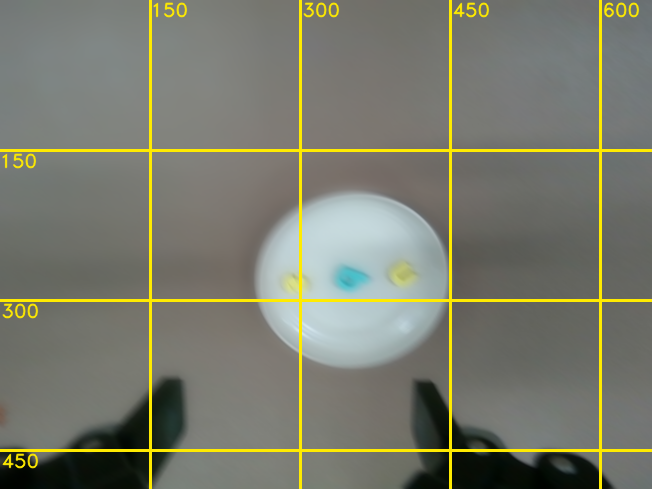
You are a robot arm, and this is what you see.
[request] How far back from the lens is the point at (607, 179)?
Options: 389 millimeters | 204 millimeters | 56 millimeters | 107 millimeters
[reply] 389 millimeters
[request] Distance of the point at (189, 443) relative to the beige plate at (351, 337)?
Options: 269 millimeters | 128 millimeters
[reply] 269 millimeters
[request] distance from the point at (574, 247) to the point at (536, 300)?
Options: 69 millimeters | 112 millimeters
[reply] 69 millimeters
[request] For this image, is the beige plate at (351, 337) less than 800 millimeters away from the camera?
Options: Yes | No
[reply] Yes
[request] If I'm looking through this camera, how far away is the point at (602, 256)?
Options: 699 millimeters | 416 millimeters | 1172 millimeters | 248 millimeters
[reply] 416 millimeters
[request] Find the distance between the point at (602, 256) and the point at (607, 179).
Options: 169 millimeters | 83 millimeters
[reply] 83 millimeters
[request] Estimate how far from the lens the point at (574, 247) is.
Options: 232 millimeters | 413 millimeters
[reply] 413 millimeters
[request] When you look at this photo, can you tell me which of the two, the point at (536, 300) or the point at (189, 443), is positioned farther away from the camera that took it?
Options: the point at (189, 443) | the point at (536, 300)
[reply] the point at (189, 443)
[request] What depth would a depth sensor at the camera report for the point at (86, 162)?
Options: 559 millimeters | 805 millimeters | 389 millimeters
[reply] 389 millimeters
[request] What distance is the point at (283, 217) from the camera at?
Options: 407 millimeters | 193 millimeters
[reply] 407 millimeters
